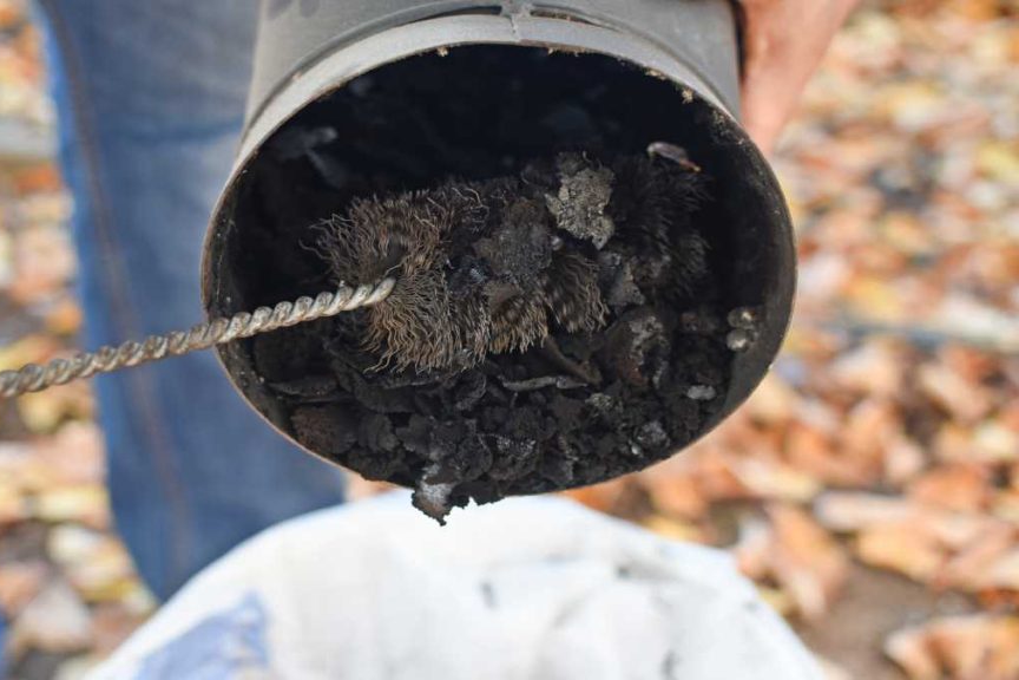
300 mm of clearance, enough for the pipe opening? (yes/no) Yes
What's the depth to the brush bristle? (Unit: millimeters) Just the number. 429
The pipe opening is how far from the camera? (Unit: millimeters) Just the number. 470
